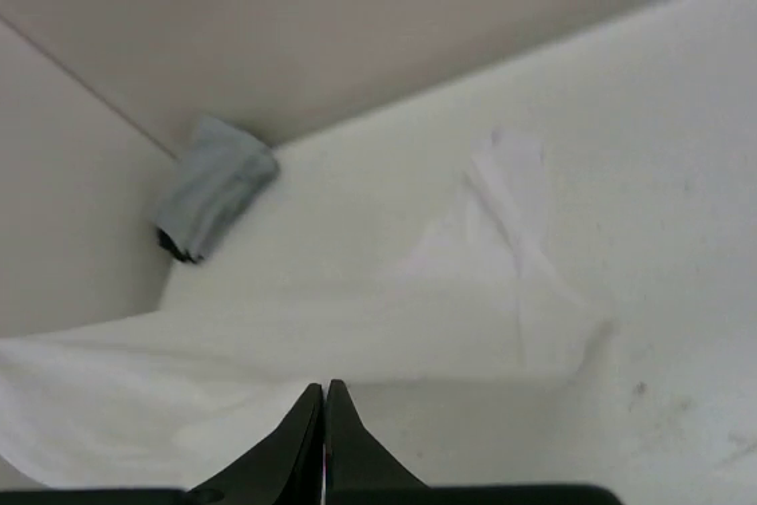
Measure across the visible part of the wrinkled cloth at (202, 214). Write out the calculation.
Real size: about 22.4 cm
Edges: (179, 260), (246, 133)
Size in pixels = sqrt((246 - 179)^2 + (260 - 133)^2) = 144 px
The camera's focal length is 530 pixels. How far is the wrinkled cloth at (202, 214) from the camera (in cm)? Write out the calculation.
Depth = focal length * real size / size in pixels = 530 * 22.4 / 144 = 82.4 cm
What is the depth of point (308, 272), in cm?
65.7
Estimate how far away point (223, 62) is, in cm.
76.4
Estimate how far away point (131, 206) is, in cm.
94.8
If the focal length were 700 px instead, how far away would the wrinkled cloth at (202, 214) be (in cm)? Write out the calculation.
Depth = focal length * real size / size in pixels = 700 * 22.4 / 144 = 108.9 cm
